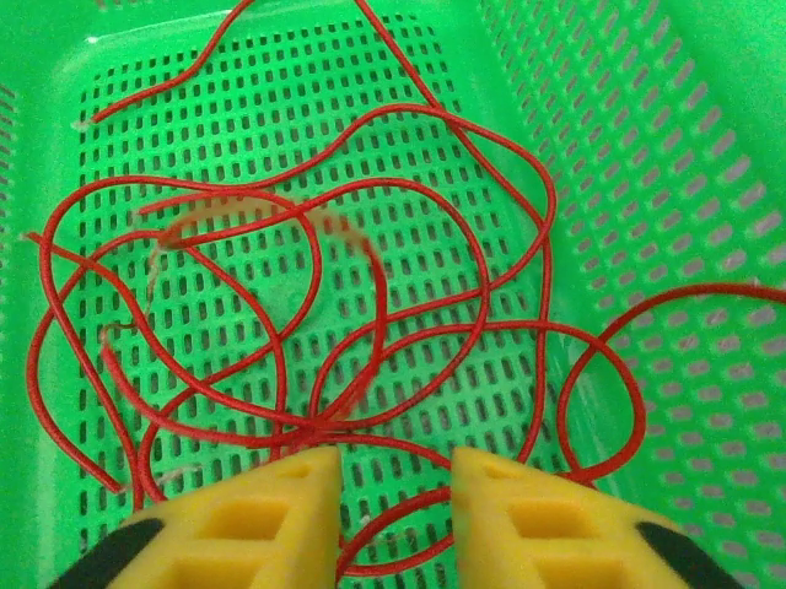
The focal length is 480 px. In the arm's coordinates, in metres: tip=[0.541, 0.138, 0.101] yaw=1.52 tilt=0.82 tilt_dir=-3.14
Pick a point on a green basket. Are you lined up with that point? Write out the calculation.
Green basket: at (688, 147)
Where the gripper would land if lowered straight down: (411, 471)
Error right in the image ≈ 0.074 m
Error up in the image ≈ 0.077 m
Image right, in the arm's axes = (cos(yaw), sin(yaw)) = (cos(1.52), sin(1.52)) = (0.051, 0.999)
Image up, in the arm's axes = (-sin(yaw), cos(yaw)) = (-0.999, 0.051)
Move = error right · image right + error up · image up = 0.074 · (0.051, 0.999) + 0.077 · (-0.999, 0.051) = (-0.073, 0.078) m
Target = tip + move = (0.541, 0.138) + (-0.073, 0.078) = (0.468, 0.216) m
Distance to move = √((-0.073)² + 0.078²) = 0.107 m
Lined up (within 0.02 m)? 0.107 ≥ 0.02, so no
